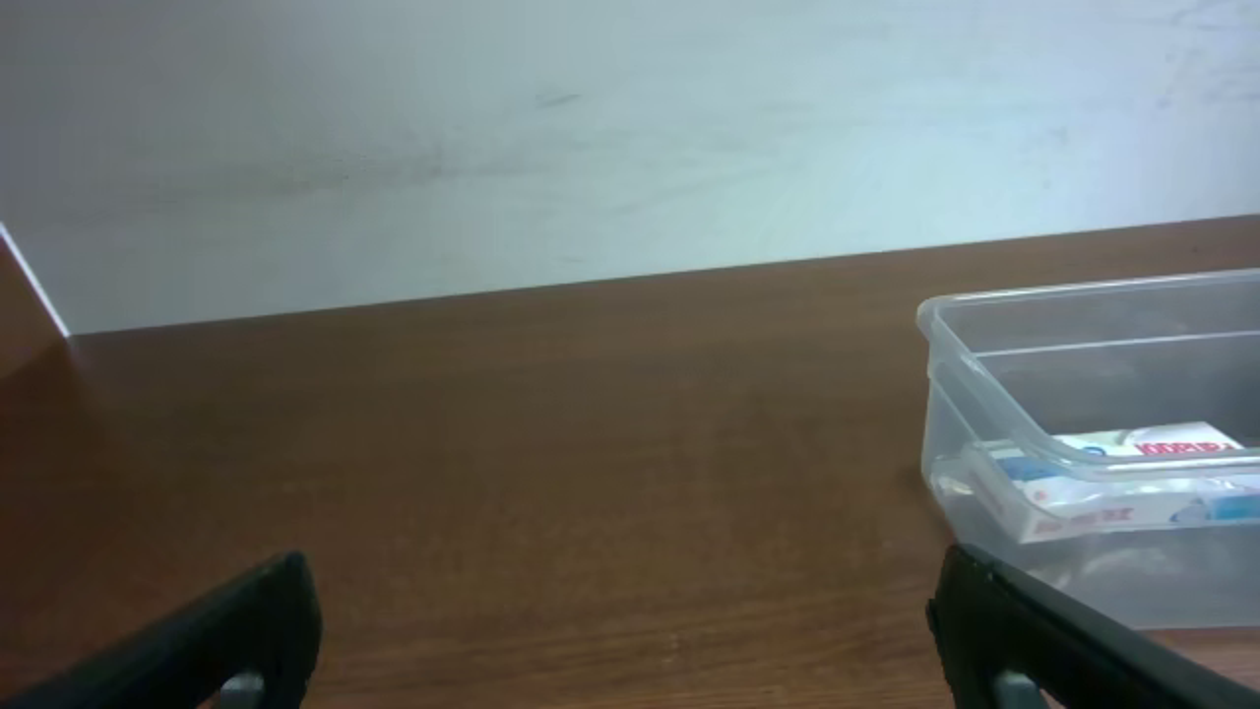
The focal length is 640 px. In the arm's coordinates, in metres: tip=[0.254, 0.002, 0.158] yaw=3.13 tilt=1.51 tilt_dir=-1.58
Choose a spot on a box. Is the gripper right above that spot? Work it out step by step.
Box: pixel (1123, 483)
Where the gripper would land: below the image
Gap right in the image: about 0.164 m
Gap up in the image: about 0.104 m
Image right, in the arm's axes = (cos(yaw), sin(yaw)) = (cos(3.13), sin(3.13)) = (-1.000, 0.012)
Image up, in the arm's axes = (-sin(yaw), cos(yaw)) = (-0.012, -1.000)
Move = gap right * image right + gap up * image up = 0.164 * (-1.000, 0.012) + 0.104 * (-0.012, -1.000) = (-0.165, -0.102) m
Goal = tip + move = (0.254, 0.002) + (-0.165, -0.102) = (0.089, -0.100) m
Distance to move = sqrt((-0.165)^2 + (-0.102)^2) = 0.194 m
Lined up (within 0.02 m)? 0.194 >= 0.02, so no
